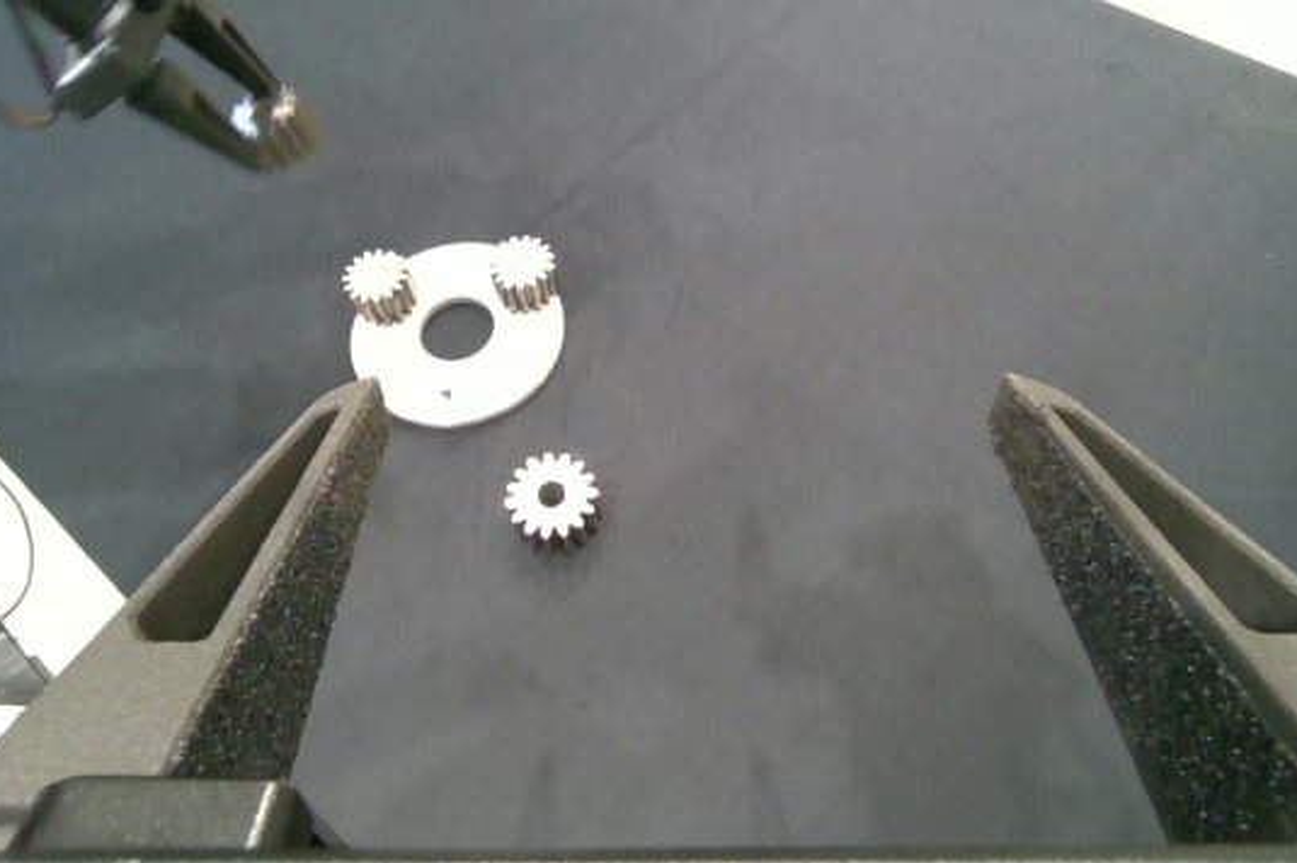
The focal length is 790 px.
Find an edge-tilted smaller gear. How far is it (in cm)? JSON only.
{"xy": [522, 258], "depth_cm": 48.8}
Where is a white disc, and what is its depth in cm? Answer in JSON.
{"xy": [464, 391], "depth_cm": 48.6}
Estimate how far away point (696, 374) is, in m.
0.490
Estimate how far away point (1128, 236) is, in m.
0.517
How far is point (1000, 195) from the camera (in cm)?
53.7
